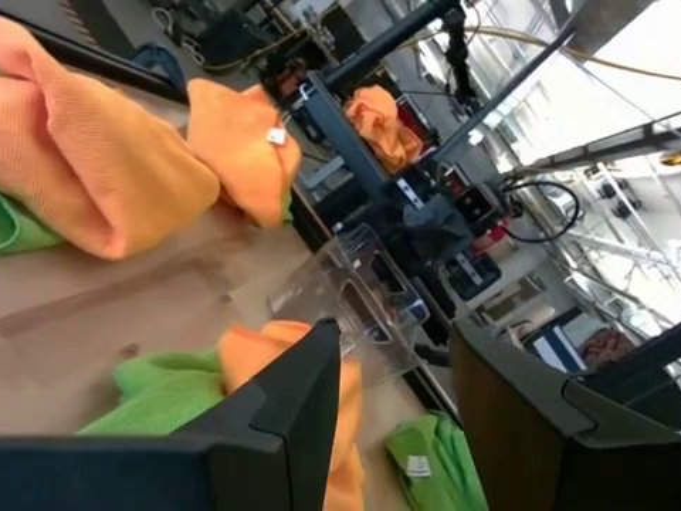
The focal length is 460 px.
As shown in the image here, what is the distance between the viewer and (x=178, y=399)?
23.9 centimetres

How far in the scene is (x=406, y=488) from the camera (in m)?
0.505

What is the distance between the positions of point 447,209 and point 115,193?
0.402 meters

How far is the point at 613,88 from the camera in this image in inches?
132.11

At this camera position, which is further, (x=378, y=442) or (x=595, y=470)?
(x=378, y=442)

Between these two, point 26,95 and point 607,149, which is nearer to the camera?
point 26,95

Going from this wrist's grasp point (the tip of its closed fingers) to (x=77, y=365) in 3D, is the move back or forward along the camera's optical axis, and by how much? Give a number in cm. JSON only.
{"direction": "forward", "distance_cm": 15.4}

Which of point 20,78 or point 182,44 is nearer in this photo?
point 20,78

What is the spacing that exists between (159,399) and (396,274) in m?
0.521

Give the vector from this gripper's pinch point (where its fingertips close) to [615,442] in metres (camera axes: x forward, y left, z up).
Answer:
(-0.055, -0.020, -0.002)

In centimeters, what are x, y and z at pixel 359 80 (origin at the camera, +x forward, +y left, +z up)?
(117.1, -5.0, 44.5)

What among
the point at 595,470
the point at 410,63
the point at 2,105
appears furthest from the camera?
the point at 410,63

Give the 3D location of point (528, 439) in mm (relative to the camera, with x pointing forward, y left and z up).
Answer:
(67, -28, -28)

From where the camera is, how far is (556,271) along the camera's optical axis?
197.80 inches

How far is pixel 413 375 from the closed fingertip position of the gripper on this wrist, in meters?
0.697

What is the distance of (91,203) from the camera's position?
0.300 m

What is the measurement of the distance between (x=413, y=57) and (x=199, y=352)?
503.1cm

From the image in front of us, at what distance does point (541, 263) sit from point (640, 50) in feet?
8.107

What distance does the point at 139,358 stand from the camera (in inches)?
12.06

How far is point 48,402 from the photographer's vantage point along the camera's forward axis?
23.7cm

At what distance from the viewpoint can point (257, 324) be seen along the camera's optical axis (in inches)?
18.28

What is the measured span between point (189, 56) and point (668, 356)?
431.9cm

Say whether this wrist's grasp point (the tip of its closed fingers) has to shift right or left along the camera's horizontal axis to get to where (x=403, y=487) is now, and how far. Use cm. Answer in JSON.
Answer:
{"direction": "right", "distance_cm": 5.7}

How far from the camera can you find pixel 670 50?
287.3 centimetres

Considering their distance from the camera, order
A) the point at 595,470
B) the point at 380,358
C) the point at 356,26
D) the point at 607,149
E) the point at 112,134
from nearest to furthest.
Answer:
the point at 595,470 → the point at 112,134 → the point at 380,358 → the point at 607,149 → the point at 356,26

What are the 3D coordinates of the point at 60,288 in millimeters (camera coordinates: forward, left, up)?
(287, 173, -21)

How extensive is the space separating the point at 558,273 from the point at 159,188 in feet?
17.476
